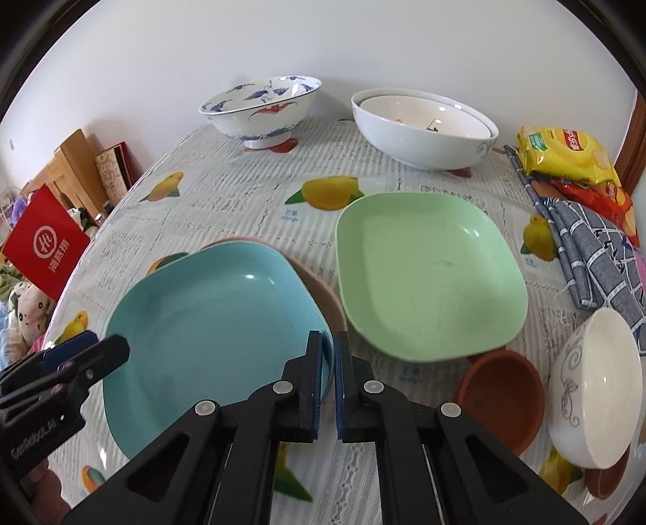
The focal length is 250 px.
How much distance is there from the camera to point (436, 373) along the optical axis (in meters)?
0.147

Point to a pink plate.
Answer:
[319, 291]

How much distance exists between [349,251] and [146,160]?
68.6 centimetres

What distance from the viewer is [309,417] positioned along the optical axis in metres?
0.066

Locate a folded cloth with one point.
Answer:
(594, 250)

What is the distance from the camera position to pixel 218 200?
255mm

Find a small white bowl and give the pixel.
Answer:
(594, 388)

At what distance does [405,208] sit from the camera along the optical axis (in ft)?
0.678

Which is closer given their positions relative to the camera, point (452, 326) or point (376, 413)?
point (376, 413)

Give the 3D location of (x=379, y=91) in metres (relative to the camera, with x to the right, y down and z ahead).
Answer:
(0.077, -0.278, 0.295)

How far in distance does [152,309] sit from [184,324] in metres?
0.030

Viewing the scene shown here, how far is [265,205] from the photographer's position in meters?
0.240

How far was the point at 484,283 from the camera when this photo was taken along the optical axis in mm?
180

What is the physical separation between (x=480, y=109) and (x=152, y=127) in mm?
721

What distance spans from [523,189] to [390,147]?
212 millimetres

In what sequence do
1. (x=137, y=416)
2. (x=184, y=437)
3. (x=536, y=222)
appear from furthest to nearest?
(x=536, y=222), (x=137, y=416), (x=184, y=437)

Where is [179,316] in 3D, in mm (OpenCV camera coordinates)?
(-109, 30, 159)

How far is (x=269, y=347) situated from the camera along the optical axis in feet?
0.476

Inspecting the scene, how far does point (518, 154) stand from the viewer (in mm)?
278

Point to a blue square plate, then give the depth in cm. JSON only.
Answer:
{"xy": [210, 315], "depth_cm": 16.0}

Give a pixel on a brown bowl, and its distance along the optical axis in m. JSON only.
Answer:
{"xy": [501, 396], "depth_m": 0.118}

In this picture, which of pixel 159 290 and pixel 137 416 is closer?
pixel 137 416

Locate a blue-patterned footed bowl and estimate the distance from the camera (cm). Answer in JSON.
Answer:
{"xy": [263, 105], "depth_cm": 22.8}
